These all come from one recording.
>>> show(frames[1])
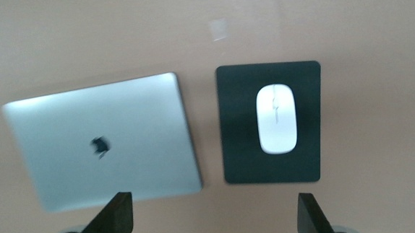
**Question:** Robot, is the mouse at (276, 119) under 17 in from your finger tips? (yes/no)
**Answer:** Yes.

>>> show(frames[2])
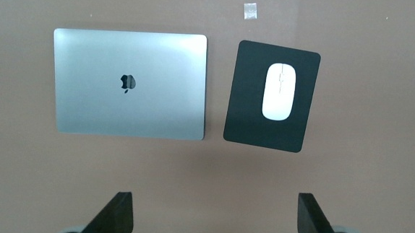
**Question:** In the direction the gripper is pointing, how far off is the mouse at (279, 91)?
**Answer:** 15.9 in.

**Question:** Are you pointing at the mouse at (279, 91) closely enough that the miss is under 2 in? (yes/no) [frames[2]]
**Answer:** No.

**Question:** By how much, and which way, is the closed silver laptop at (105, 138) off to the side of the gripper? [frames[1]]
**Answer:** 8.1 in to the left.

